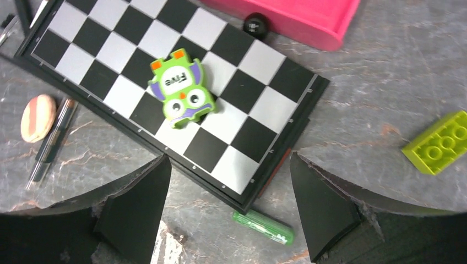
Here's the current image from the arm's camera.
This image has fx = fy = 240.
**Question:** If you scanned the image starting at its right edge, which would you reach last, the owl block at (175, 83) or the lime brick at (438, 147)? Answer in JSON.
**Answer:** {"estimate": "the owl block"}

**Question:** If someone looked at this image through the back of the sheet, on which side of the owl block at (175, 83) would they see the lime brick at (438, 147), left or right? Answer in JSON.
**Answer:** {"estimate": "left"}

